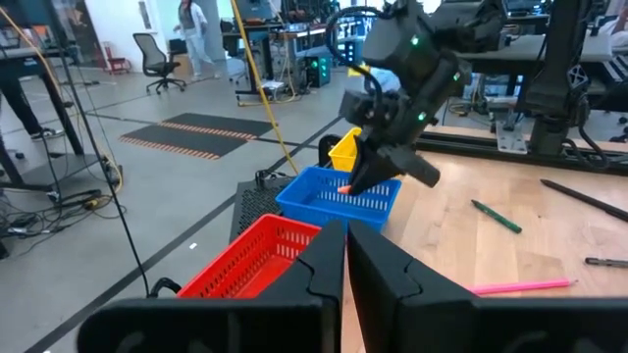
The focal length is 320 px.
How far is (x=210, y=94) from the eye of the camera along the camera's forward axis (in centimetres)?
494.8

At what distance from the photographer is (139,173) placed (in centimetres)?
263.6

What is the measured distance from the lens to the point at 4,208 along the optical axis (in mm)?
2148

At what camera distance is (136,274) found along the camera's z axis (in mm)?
1590

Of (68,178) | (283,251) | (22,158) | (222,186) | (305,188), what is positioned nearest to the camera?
(283,251)

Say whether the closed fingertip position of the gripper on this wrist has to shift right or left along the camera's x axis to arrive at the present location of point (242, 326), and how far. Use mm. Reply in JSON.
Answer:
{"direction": "left", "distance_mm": 18}

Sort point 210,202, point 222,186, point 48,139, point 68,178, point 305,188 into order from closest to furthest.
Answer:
point 305,188, point 210,202, point 222,186, point 68,178, point 48,139

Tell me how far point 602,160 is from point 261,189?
2.989ft

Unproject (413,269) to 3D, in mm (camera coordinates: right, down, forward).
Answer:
(21, 19, 69)

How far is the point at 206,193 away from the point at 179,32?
15.816ft

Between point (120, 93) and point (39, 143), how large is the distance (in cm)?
225.6

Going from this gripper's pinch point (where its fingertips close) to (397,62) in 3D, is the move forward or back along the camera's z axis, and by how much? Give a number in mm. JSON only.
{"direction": "forward", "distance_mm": 219}

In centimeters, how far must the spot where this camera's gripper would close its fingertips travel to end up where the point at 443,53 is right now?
32.1

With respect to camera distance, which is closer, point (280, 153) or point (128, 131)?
point (280, 153)

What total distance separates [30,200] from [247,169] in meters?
1.56

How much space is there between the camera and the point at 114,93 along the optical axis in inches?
200.04

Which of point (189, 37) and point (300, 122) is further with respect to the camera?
point (189, 37)

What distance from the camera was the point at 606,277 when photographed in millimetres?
358

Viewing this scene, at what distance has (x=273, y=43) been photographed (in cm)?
483.8

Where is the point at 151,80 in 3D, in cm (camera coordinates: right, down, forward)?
(-300.6, -180.6, 575.0)

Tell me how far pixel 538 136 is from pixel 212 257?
1.53 m

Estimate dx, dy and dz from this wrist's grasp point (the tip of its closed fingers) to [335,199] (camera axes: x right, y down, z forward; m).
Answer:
(0.020, 0.013, 0.408)

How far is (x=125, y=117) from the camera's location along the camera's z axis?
13.271ft

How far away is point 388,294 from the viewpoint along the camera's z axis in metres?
0.06

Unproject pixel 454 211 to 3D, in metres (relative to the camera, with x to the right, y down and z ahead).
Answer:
(0.213, 0.048, 0.488)

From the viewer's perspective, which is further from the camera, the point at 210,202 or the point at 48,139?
the point at 48,139

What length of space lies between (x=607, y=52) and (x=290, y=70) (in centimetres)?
426.1
